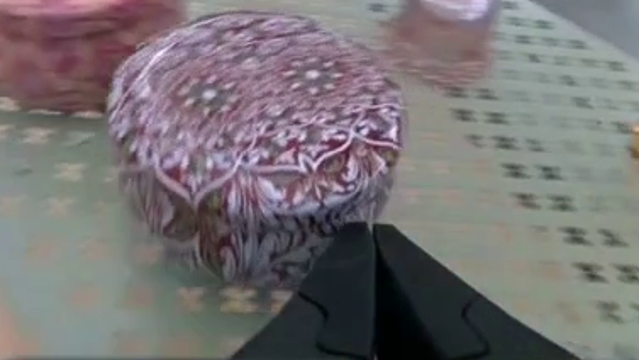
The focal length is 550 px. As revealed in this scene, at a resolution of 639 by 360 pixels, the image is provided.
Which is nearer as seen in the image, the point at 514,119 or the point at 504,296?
the point at 504,296

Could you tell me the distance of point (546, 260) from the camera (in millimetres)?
144

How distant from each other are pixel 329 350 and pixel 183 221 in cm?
5.2

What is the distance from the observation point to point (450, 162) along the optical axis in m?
0.162

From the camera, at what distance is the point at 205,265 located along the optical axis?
110 millimetres

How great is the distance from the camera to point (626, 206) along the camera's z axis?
0.160m

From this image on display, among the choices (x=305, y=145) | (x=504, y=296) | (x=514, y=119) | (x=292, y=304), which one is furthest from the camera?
(x=514, y=119)

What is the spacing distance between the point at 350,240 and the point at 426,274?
0.68 inches

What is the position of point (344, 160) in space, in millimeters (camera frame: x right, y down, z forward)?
(5, -4, 105)

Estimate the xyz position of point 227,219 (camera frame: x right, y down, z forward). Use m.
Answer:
(-0.017, 0.007, 0.100)

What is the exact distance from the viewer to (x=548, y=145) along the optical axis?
0.173 m

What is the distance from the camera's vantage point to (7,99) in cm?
15.1

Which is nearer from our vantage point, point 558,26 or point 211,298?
point 211,298

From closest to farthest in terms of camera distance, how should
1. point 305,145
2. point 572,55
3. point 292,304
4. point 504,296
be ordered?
point 292,304 → point 305,145 → point 504,296 → point 572,55

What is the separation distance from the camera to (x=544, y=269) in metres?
0.141

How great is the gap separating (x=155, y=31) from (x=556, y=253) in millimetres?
121

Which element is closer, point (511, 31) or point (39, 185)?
point (39, 185)

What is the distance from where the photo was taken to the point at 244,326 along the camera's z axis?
4.75 inches

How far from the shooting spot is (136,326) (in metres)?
0.117

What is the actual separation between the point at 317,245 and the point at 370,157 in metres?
0.020

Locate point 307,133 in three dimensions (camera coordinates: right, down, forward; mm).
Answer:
(-2, -9, 108)

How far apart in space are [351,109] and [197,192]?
36mm

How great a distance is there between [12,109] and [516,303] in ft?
0.462
